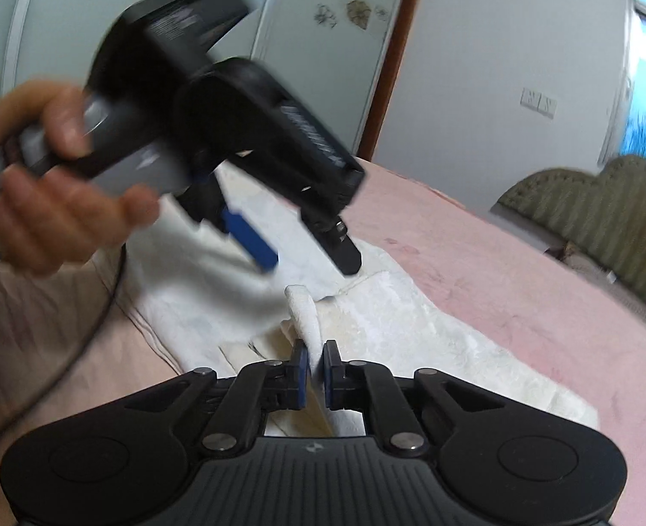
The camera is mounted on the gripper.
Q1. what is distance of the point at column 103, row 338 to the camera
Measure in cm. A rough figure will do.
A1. About 16 cm.

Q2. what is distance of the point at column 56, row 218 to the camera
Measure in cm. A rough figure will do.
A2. About 9 cm.

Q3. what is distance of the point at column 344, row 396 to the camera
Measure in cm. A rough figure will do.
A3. About 9 cm.

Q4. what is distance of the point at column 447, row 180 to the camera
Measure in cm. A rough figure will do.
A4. About 147 cm.

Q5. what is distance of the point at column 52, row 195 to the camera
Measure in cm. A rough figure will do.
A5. About 8 cm.

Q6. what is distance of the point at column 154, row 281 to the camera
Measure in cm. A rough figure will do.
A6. About 20 cm.

